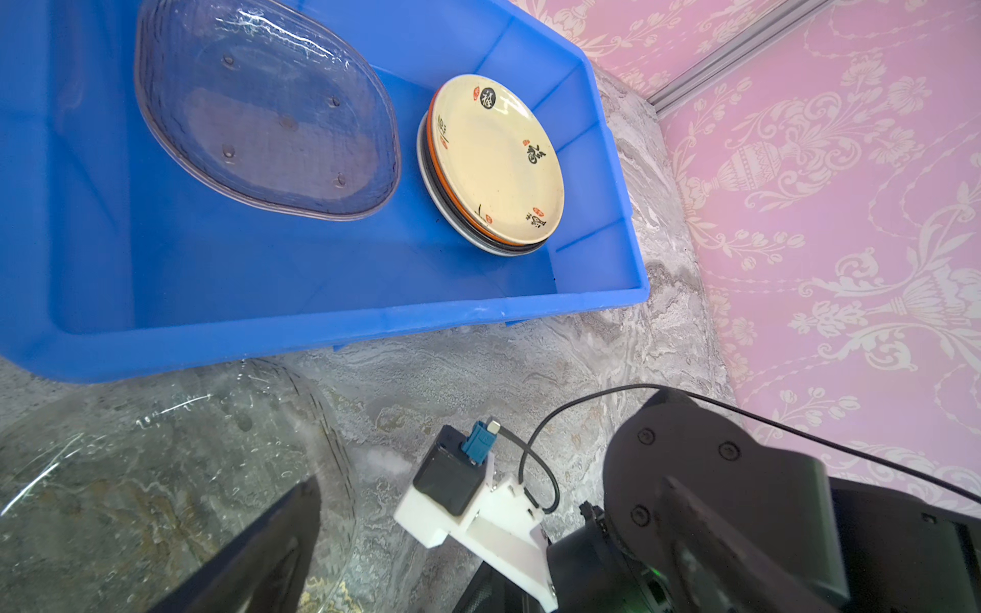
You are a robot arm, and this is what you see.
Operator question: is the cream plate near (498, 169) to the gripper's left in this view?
no
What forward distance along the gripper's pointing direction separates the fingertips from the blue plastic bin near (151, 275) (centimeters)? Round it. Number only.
10
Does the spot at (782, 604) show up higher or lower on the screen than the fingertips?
lower
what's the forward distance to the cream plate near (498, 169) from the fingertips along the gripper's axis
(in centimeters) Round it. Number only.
28
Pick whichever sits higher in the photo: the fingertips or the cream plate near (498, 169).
the cream plate near (498, 169)
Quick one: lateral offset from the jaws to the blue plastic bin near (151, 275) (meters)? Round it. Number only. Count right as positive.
-0.18
